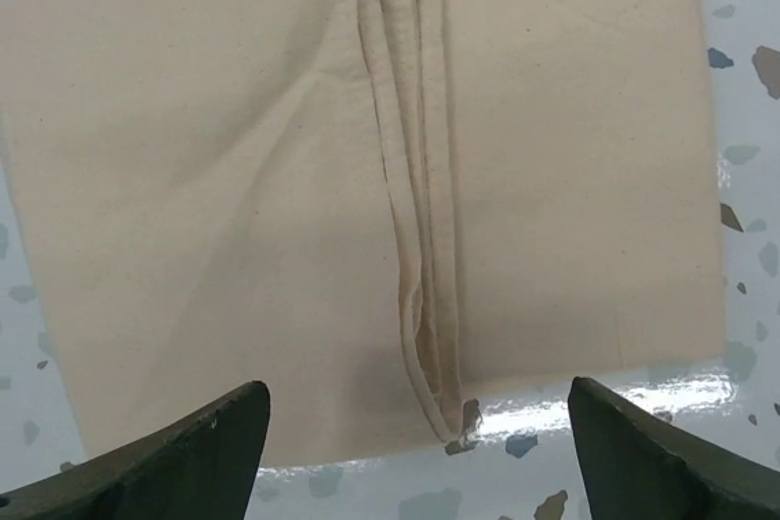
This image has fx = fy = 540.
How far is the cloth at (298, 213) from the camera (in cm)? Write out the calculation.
True size ≈ 28.6 cm
Endpoints: (19, 213), (717, 213)
Size in pixels = 717 - 19 = 698 px
Distance from the camera = focal length · true size / size in pixels = 540 · 28.6 / 698 = 22.1 cm
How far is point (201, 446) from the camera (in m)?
0.106
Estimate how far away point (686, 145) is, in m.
0.210
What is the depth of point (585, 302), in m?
0.219
